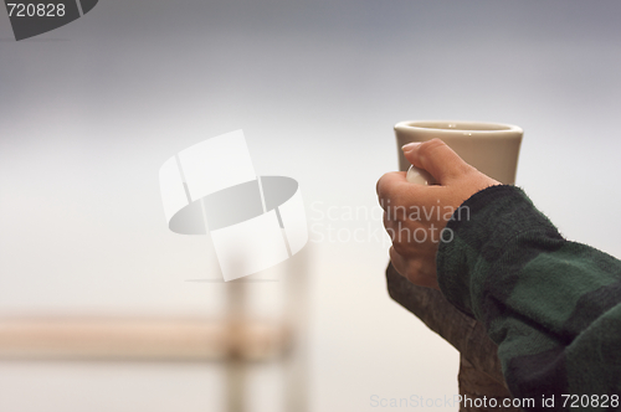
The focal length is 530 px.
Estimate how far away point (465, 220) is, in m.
0.287
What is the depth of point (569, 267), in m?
0.252
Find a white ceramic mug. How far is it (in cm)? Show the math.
Position in the image: (468, 144)
Endpoints: (395, 129), (518, 154)
Span in the image = √((518 − 395)² + (154 − 129)²) = 126 px
Actual span ≈ 8.4 cm
Depth = focal length × actual span ÷ span in the image = 530 × 8.4 ÷ 126 = 35.3 cm
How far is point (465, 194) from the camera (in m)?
0.303
